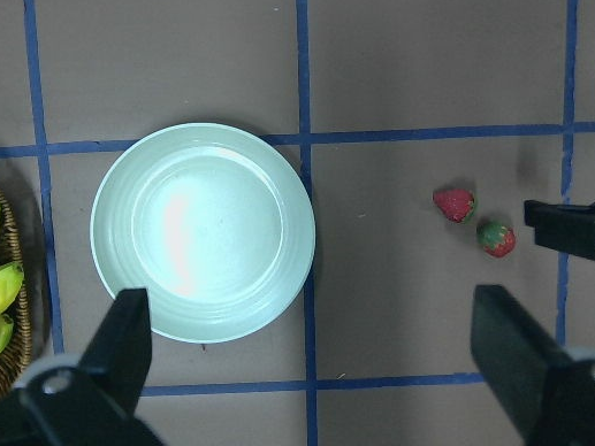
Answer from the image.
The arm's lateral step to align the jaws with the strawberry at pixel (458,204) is 14 centimetres right.
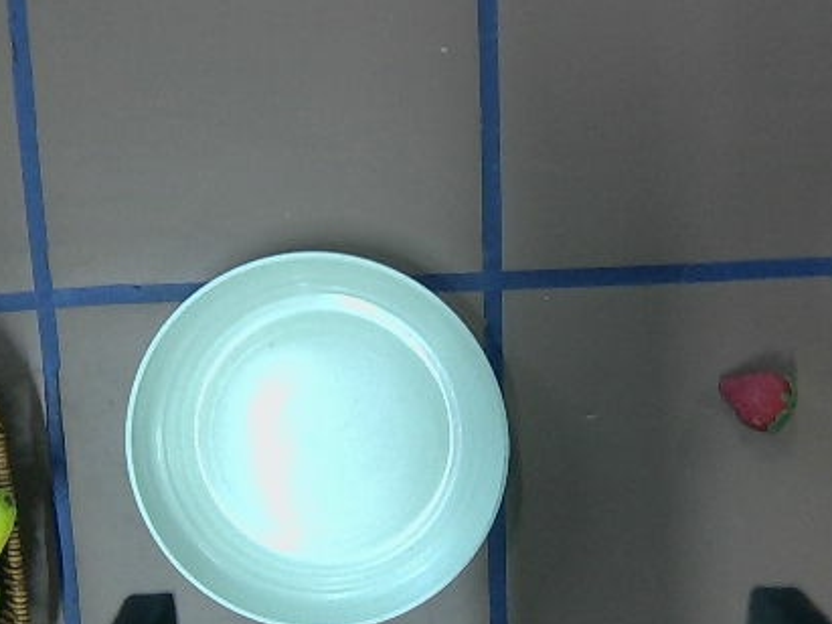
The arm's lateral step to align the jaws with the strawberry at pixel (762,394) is 17 centimetres right.
